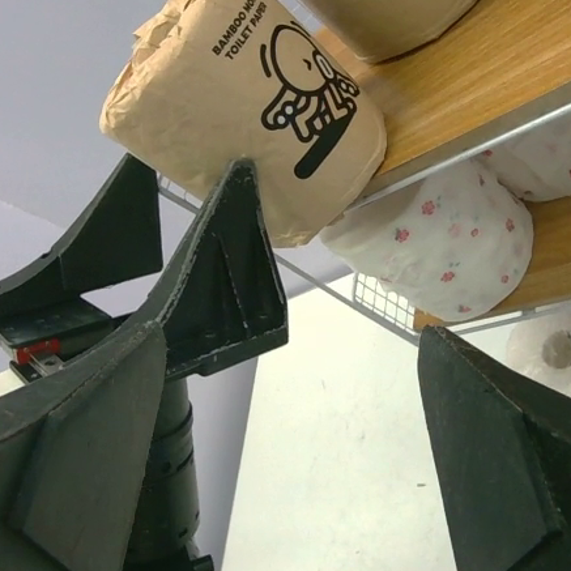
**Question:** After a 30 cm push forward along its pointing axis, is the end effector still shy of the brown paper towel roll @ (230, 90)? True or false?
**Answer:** false

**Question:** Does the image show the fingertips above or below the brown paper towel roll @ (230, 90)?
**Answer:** below

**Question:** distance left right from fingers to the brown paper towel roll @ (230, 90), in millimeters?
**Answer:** 27 to the left

